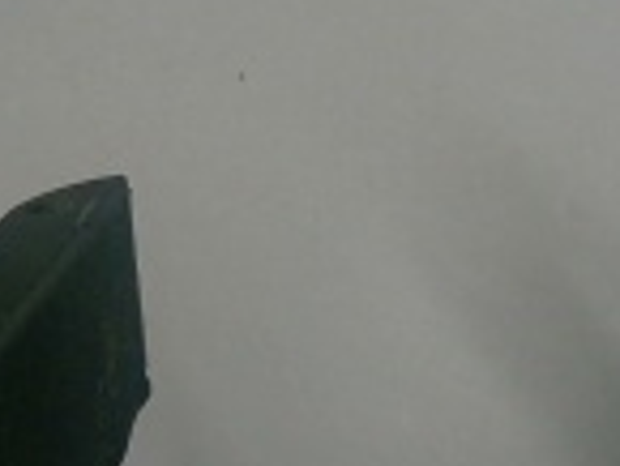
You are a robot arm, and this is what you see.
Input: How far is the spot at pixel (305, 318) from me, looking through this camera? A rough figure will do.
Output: 0.17 m
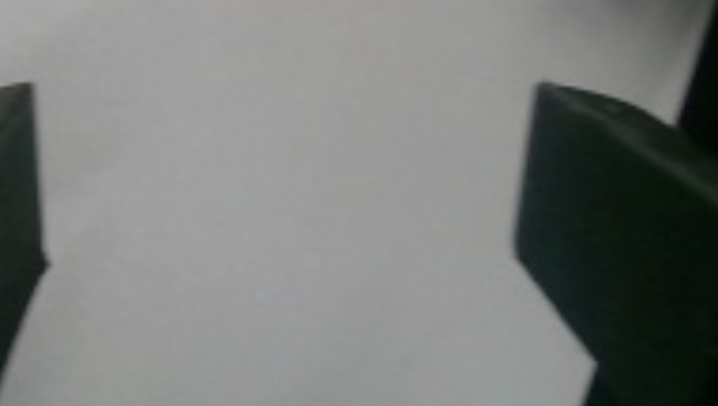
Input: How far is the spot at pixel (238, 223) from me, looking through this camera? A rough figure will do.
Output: 0.19 m
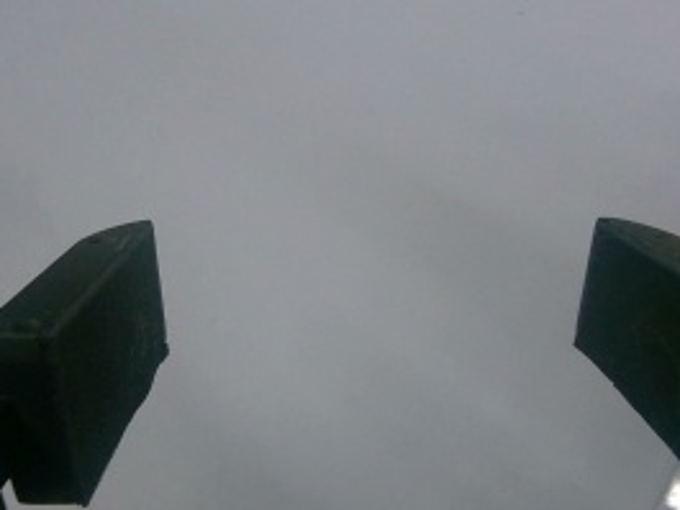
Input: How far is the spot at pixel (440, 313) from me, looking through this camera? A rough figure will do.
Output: 0.21 m
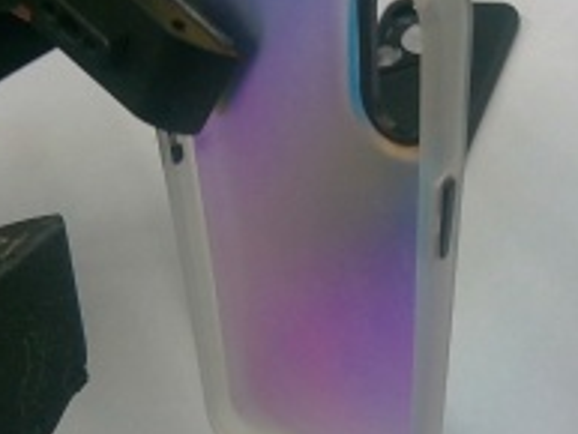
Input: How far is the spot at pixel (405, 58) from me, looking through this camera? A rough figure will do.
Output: 0.34 m
